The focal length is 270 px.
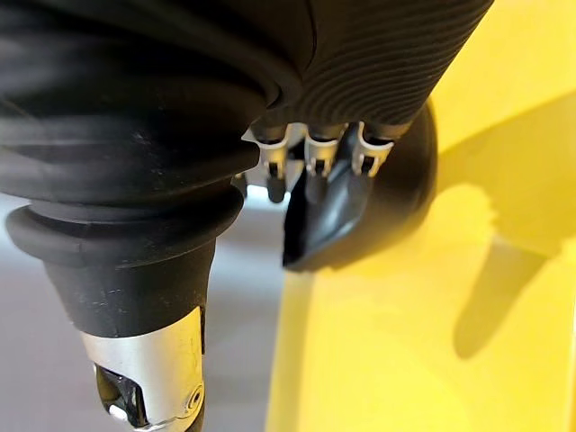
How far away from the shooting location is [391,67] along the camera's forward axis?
0.068 metres

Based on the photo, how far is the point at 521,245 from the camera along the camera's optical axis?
0.112m

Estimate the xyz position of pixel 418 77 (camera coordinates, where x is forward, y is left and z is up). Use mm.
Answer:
(72, -36, 40)

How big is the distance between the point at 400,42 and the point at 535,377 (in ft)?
0.443

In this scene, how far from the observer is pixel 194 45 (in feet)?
0.146

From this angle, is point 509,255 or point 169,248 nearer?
point 169,248

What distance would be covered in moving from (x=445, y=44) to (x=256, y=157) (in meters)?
0.050

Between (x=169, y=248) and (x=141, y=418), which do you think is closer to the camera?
(x=169, y=248)

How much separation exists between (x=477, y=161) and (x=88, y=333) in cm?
15.8

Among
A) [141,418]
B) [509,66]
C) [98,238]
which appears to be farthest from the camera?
[509,66]

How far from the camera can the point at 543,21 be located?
116mm

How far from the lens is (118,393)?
7.8 centimetres

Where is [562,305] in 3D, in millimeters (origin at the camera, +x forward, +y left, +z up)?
(106, -112, -31)

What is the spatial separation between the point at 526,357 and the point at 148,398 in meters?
0.142

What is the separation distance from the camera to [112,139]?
4.5cm

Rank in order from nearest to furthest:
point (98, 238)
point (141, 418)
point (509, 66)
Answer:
point (98, 238) < point (141, 418) < point (509, 66)

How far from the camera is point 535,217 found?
0.111 m

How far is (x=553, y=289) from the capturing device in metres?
0.107

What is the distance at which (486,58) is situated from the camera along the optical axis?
12.0 centimetres

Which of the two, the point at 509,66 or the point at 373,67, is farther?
the point at 509,66

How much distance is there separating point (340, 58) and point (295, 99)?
1.4 cm

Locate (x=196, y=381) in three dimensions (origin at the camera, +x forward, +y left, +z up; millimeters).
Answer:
(93, 29, -53)

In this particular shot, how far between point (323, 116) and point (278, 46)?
0.124 feet
